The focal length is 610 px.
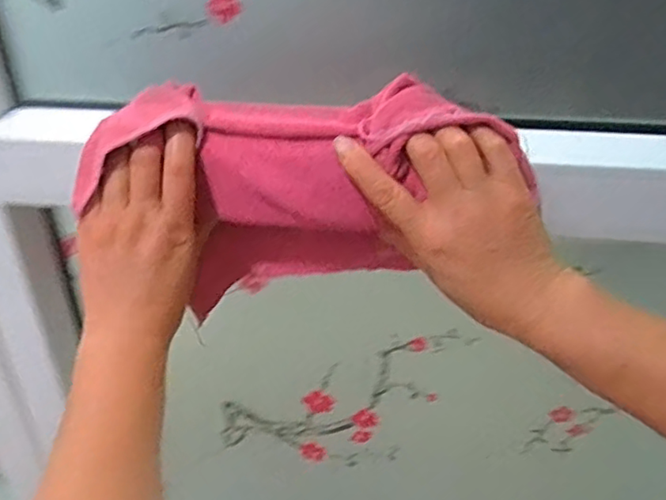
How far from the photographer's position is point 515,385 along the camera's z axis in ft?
2.02

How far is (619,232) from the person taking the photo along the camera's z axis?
0.41 metres

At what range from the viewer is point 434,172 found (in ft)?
1.23

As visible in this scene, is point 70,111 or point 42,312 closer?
point 70,111

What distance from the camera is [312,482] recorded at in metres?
0.76

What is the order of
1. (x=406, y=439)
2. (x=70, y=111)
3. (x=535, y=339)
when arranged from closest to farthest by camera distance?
(x=535, y=339), (x=70, y=111), (x=406, y=439)

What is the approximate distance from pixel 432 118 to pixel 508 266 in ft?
0.33

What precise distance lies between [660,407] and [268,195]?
265 millimetres

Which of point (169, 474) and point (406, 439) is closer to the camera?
point (406, 439)

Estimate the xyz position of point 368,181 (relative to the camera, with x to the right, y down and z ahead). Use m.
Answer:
(0.023, -0.043, 0.384)

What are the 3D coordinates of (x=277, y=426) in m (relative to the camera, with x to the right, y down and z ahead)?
(-0.055, 0.174, 0.605)

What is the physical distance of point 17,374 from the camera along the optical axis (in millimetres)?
548

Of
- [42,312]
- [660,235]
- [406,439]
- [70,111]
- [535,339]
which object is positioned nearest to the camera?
[535,339]

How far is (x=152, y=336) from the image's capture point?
0.38 m

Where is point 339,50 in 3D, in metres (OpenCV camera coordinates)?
(0.007, -0.213, 0.655)

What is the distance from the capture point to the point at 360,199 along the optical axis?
0.40 meters

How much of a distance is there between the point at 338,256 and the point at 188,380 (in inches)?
15.64

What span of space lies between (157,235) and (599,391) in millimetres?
285

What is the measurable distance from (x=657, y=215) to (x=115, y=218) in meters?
0.35

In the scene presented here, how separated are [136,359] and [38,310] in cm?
19.0

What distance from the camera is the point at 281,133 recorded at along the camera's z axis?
1.307 ft

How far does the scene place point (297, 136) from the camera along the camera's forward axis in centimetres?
39.8

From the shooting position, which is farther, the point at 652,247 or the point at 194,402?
the point at 194,402
